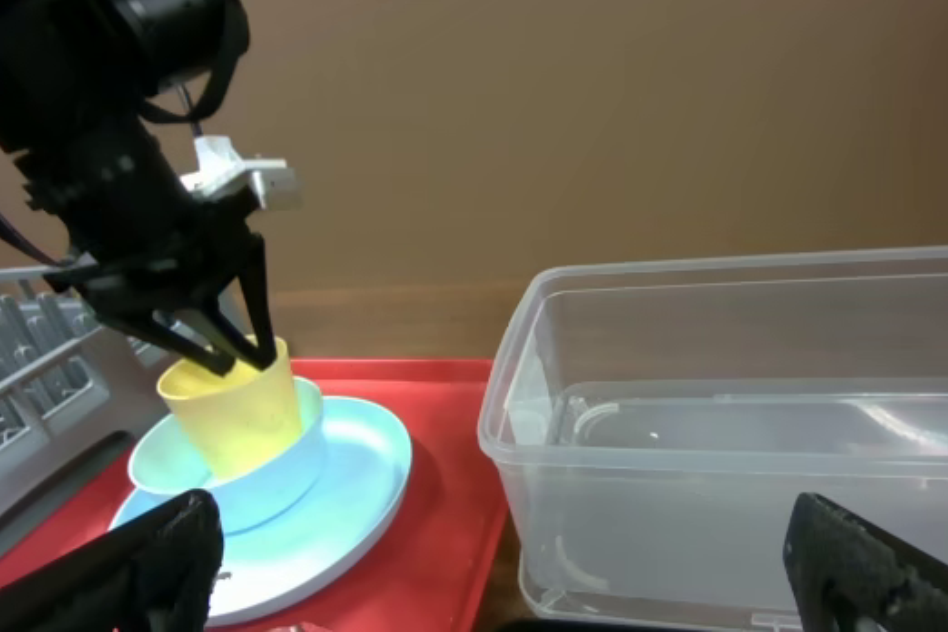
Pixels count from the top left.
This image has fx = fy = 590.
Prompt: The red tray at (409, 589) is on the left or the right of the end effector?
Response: Going by the photo, left.

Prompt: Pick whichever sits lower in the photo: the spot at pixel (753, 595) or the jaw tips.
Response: In the photo, the spot at pixel (753, 595) appears lower than the jaw tips.

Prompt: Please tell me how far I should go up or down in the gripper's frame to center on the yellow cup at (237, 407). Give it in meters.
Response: Shift 0.127 meters down.

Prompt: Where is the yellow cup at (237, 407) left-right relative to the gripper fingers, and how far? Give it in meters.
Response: Best guess: 0.157 meters left.

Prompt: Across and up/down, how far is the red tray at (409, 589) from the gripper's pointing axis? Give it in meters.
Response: It's 0.049 meters left and 0.186 meters down in the gripper's frame.

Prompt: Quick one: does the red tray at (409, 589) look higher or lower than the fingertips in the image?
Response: In the image, the red tray at (409, 589) appears lower than the fingertips.

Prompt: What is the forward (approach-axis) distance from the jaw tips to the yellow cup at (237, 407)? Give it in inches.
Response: Roughly 8.4 inches.

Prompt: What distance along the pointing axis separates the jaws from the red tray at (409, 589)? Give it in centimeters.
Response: Still 14.0 centimeters.

